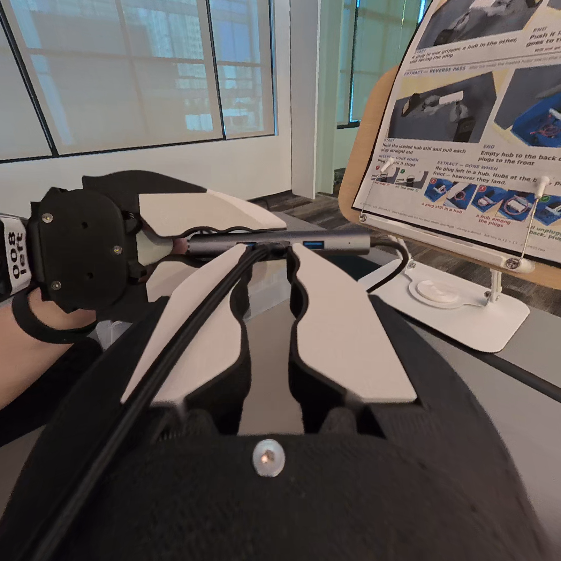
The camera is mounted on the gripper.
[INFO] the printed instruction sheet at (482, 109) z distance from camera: 33 cm
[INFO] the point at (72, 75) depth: 201 cm
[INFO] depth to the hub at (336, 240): 16 cm
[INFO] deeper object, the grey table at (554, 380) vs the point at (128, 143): The point at (128, 143)
